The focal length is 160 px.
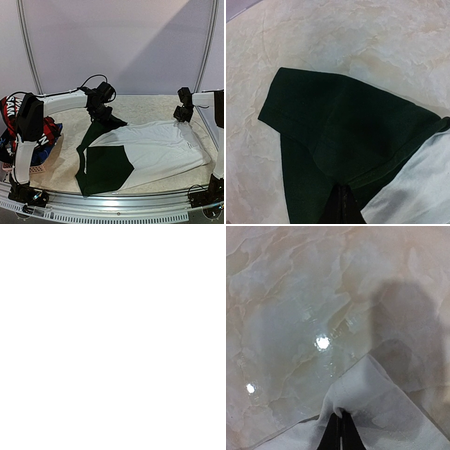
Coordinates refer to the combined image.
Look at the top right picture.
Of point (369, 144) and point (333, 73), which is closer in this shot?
point (369, 144)

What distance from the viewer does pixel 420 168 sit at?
0.151 meters

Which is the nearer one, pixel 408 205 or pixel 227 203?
pixel 408 205

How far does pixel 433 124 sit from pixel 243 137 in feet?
0.801

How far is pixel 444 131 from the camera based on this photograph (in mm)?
151

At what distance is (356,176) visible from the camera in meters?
0.160

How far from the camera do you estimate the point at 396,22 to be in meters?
0.189

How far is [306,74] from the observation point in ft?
0.637

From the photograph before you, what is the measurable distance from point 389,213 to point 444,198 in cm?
7.1

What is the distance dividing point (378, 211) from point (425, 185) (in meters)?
0.062

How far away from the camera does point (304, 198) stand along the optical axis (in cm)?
17.5

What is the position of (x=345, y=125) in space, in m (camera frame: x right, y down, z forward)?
(0.008, 0.015, 0.177)

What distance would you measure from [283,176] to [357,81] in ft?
0.489

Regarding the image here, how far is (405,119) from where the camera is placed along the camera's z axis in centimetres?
16.2

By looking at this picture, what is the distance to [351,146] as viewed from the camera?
17.1cm

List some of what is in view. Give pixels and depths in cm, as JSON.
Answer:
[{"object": "dark green sleeve", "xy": [347, 135], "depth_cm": 17.4}]

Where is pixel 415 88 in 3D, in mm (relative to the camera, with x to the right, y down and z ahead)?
(93, -29, 175)

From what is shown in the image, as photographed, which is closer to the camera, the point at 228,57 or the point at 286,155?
the point at 286,155
